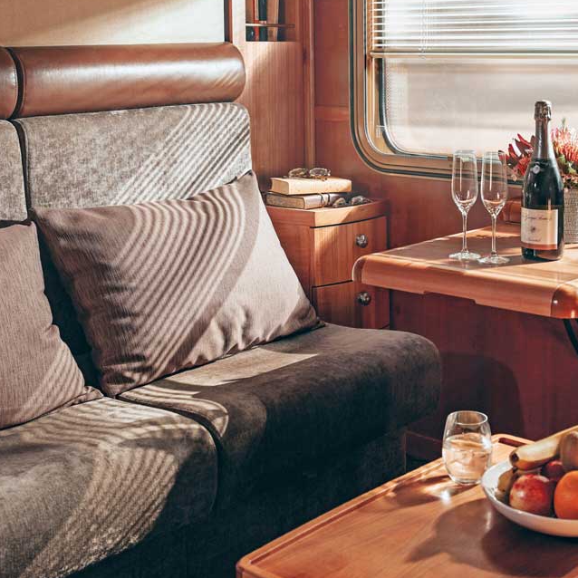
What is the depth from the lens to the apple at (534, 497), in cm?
189.4
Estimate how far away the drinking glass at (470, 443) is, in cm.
208.6
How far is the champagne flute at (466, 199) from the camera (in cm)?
278.5
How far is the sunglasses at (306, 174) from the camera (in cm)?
369.3
